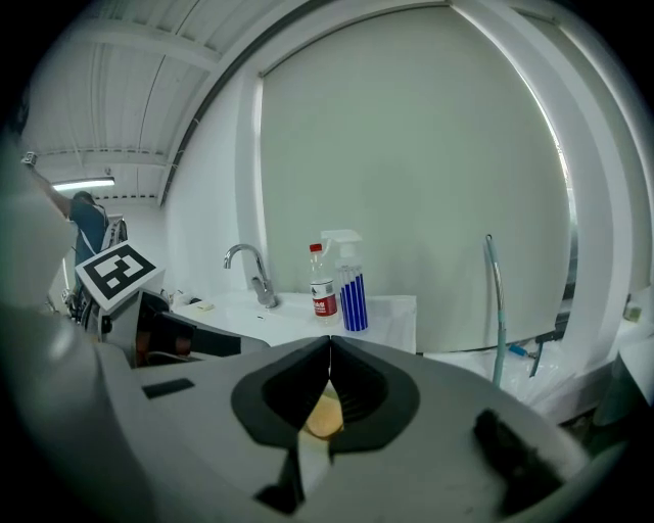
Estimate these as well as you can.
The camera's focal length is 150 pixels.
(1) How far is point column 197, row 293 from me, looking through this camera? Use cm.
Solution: Approximately 136.5 cm.
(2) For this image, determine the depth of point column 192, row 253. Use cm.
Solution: Maybe 129.3 cm.
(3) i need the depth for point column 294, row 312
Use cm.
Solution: Estimated at 49.9 cm.
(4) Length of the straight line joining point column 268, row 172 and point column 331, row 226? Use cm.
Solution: approx 56.2 cm
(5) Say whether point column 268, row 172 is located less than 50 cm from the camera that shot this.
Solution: no
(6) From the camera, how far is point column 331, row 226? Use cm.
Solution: 67.5 cm, roughly.
